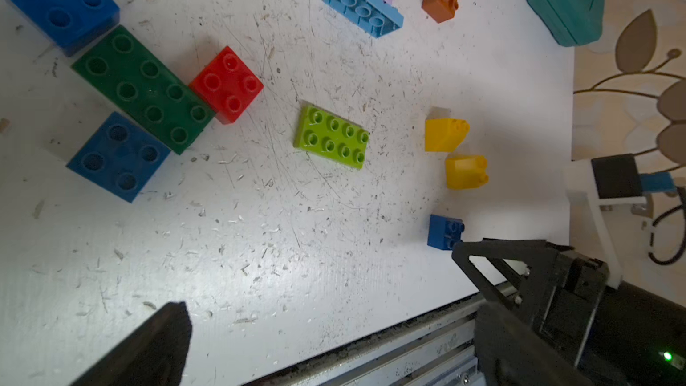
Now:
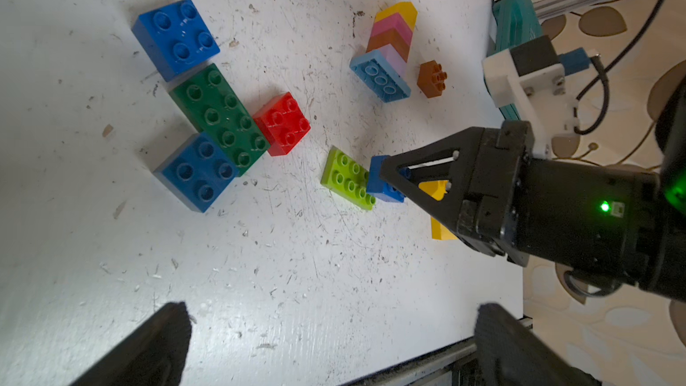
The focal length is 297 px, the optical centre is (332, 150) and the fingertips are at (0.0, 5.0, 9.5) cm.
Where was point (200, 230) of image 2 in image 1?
[145, 217]
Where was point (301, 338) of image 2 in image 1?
[285, 308]
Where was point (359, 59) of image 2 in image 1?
out of view
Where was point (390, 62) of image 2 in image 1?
out of view
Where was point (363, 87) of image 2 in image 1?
[343, 23]
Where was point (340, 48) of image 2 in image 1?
out of view
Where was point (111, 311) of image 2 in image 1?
[52, 309]
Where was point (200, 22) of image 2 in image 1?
out of view
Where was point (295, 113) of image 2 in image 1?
[237, 71]
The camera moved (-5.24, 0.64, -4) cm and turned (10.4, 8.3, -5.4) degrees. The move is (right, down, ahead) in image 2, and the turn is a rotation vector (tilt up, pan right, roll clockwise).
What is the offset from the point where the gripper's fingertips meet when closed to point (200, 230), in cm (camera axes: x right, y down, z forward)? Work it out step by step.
Match in image 1: (145, 217)
Lens distortion: small
With the camera's turn undone = (145, 217) rotated by (-10.4, -8.3, 5.4) degrees = (55, 265)
Shift in x = 55 − 200 = -145 px
Pixels from centre = 55 − 332 = -277 px
Depth = (focal length × move right − pixels from centre × move ahead) / shift = (297 × (-5.24) − (-277) × (-4)) / (-145) = (-1556.28 − 1108) / (-145) = -2664.28 / (-145) = 18.4 cm
Right of the camera ≈ -8.2 cm
Down from the camera ≈ 4.7 cm
Offset = (right, down, depth) − fingertips = (-8.2, 4.7, 18.4) − (0.0, 5.0, 9.5) = (-8.2, -0.3, 8.9) cm
Would closing now pinch that exact spot? no
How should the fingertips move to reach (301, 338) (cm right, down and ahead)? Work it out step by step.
Match in image 1: (285, 308)
Lens distortion: small
With the camera's turn undone = (285, 308) rotated by (-10.4, -8.3, 5.4) degrees = (210, 386)
Shift in x = 210 − 301 = -91 px
Pixels from centre = 210 − 332 = -122 px
Depth = (focal length × move right − pixels from centre × move ahead) / shift = (297 × (-5.24) − (-122) × (-4)) / (-91) = (-1556.28 − 488) / (-91) = -2044.28 / (-91) = 22.5 cm
Right of the camera ≈ -2.4 cm
Down from the camera ≈ 13.3 cm
Offset = (right, down, depth) − fingertips = (-2.4, 13.3, 22.5) − (0.0, 5.0, 9.5) = (-2.4, 8.3, 13.0) cm
Would closing now pinch that exact spot? no
